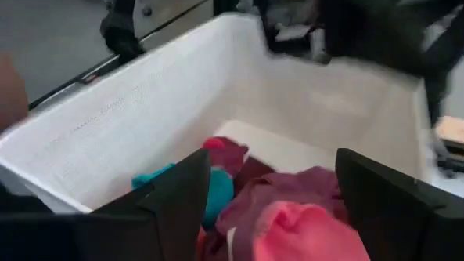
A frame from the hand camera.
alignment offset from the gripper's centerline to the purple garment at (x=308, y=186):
right: 45mm, then down: 84mm
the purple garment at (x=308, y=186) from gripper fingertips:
139mm
